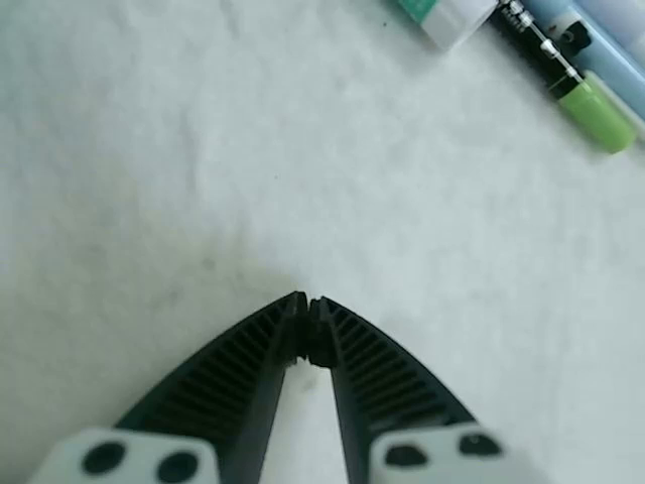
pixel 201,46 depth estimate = 14 cm.
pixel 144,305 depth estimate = 13 cm.
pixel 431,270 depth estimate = 14 cm.
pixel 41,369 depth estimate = 13 cm.
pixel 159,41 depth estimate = 14 cm.
